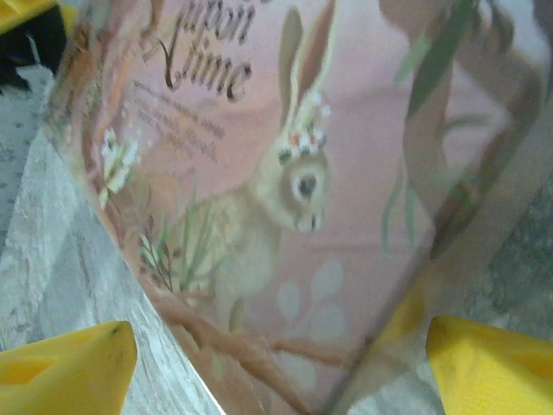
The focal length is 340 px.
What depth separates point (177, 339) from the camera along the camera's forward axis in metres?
0.095

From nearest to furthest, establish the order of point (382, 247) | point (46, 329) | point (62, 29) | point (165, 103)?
1. point (382, 247)
2. point (165, 103)
3. point (62, 29)
4. point (46, 329)

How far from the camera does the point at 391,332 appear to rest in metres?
0.066

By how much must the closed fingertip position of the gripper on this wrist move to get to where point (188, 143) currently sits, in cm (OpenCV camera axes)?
(-2.9, -5.6, 1.3)

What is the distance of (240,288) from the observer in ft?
0.265

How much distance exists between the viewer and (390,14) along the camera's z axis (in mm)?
66

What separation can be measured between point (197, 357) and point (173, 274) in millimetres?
25

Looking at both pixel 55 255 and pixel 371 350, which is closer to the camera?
pixel 371 350

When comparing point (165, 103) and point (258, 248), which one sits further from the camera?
point (165, 103)

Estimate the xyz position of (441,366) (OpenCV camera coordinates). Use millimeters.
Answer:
(43, 42, 88)

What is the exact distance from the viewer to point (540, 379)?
6.1 cm

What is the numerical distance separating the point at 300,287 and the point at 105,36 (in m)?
0.169

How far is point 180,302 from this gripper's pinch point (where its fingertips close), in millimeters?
30

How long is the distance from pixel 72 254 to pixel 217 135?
0.363 metres

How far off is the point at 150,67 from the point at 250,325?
0.109 meters

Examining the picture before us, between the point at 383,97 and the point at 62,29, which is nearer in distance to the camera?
the point at 383,97

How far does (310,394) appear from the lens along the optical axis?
0.214 ft

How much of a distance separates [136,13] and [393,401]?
199 mm

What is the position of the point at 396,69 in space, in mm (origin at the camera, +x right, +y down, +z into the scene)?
(22, -26, 63)

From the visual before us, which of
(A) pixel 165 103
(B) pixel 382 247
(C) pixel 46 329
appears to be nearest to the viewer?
(B) pixel 382 247

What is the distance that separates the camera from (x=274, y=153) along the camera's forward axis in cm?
8.1

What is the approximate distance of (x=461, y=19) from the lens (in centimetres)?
5.7

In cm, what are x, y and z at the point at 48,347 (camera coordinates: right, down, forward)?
(-5.2, 3.2, 7.6)

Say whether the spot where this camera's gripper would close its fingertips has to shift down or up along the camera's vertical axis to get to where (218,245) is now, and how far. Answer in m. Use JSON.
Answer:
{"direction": "up", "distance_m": 0.025}

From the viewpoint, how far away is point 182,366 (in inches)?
8.83

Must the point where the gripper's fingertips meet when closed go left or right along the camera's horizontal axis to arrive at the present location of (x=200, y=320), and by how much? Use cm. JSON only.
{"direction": "left", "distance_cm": 2.2}

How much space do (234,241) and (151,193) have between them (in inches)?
1.87
